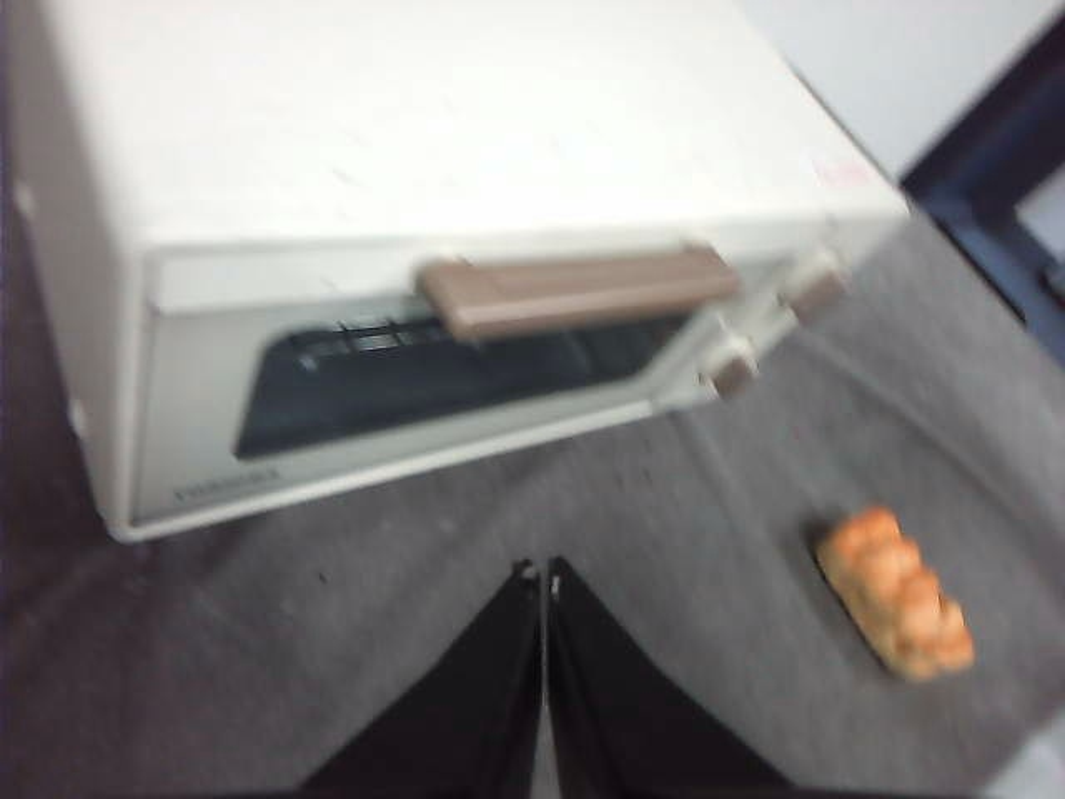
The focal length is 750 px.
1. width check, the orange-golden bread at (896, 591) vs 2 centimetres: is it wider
yes
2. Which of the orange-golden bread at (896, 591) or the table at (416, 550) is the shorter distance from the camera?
table
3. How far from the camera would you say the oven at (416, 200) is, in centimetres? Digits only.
22.8
